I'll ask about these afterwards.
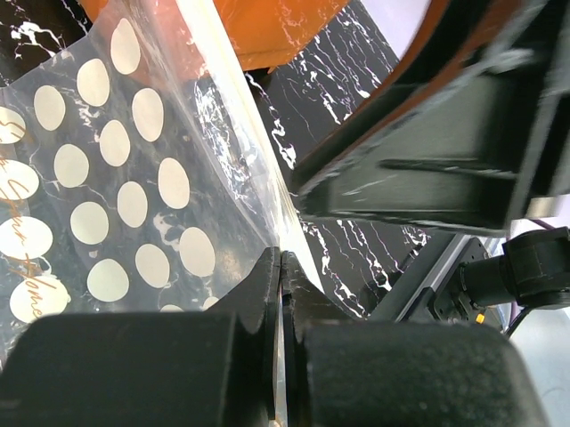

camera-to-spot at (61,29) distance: 0.297 m.
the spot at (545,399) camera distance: 0.519 m.
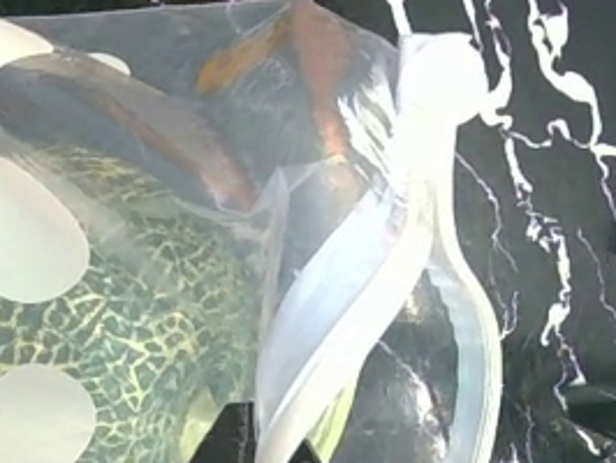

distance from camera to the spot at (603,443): 0.428 m.
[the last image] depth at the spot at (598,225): 0.431 m.
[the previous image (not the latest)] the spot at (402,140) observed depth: 0.129 m.
